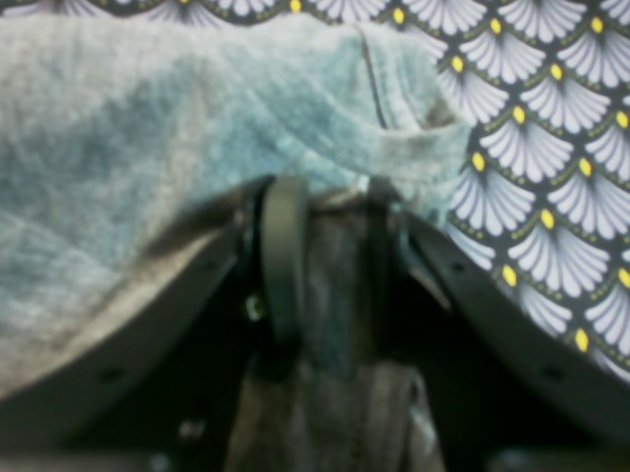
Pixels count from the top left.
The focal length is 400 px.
i need the depth for the spot at (364,135) -> Approximately 111 mm
How far away from the viewer does the spot at (308,459) sit? -> Approximately 93 mm
Looking at this photo, what's the depth of the spot at (524,200)? -> Approximately 133 mm
How far off is the spot at (364,260) from whoever took this picture? -> Approximately 105 mm
Find the distance between the spot at (524,200) and the spot at (364,135). -> Approximately 64 mm
